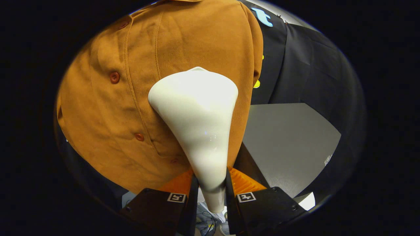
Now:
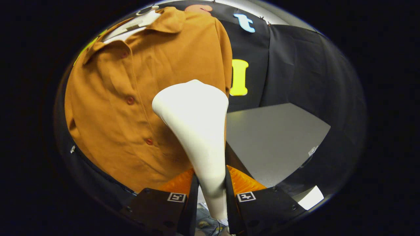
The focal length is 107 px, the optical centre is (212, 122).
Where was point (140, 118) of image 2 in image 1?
[126, 102]
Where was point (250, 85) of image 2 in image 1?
[263, 78]
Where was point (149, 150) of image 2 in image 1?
[139, 147]
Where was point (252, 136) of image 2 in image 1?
[270, 137]
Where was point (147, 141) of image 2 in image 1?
[137, 136]
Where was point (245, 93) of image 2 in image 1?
[257, 86]
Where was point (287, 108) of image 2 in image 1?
[300, 108]
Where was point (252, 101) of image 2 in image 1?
[262, 96]
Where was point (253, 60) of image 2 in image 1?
[268, 53]
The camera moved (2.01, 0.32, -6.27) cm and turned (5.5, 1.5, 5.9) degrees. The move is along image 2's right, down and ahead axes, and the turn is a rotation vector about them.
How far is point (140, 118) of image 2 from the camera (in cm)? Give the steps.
Same point in image 1: (126, 102)
Lens distortion: too large to triangulate
Estimated depth ≈ 16.1 cm
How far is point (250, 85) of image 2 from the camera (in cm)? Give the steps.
Same point in image 1: (263, 78)
Lens distortion: too large to triangulate
Estimated depth ≈ 82.6 cm
